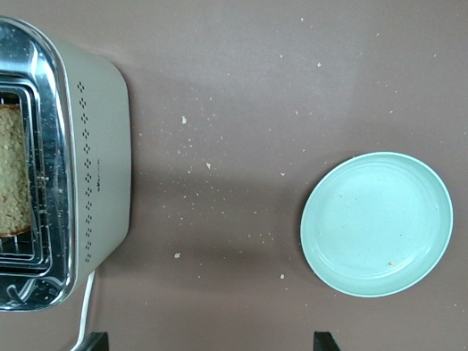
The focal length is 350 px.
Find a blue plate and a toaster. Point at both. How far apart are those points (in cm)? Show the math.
Blue plate: at (377, 224), depth ≈ 46.7 cm
Toaster: at (69, 92), depth ≈ 27.4 cm
Offset in the image plane ≈ 34.5 cm
Depth offset = 46.7 - 27.4 = 19.3 cm
Total distance = sqrt(offset in the image plane^2 + depth offset^2) = sqrt(34.5^2 + 19.3^2) = 39.5 cm
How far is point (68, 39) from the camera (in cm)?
42.0
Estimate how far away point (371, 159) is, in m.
0.438
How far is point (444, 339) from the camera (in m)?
0.514
